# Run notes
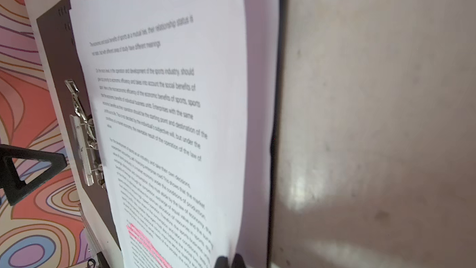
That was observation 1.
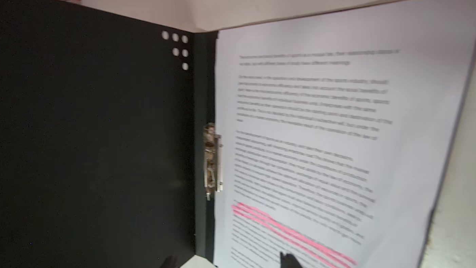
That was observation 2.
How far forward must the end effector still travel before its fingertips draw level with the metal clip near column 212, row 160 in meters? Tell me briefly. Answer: 0.198 metres along the approach axis.
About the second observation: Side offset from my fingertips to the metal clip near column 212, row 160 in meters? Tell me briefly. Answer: Close to 0.018 metres left.
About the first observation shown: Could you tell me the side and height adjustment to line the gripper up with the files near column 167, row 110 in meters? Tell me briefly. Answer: About 0.030 metres left and 0.046 metres up.
